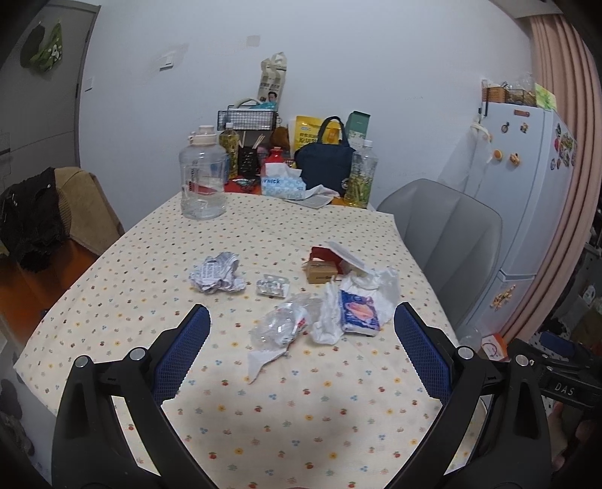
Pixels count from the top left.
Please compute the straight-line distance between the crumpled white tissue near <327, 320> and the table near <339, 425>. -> approx. 12.6 cm
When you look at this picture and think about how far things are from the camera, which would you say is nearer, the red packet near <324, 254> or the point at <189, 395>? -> the point at <189, 395>
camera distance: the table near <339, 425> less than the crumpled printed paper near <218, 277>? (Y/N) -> Y
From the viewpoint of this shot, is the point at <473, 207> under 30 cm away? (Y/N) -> N
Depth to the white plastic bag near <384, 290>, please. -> approx. 35.7 cm
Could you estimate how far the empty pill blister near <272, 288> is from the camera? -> approx. 33.1 cm
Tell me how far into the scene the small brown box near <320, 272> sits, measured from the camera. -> approx. 37.1 cm
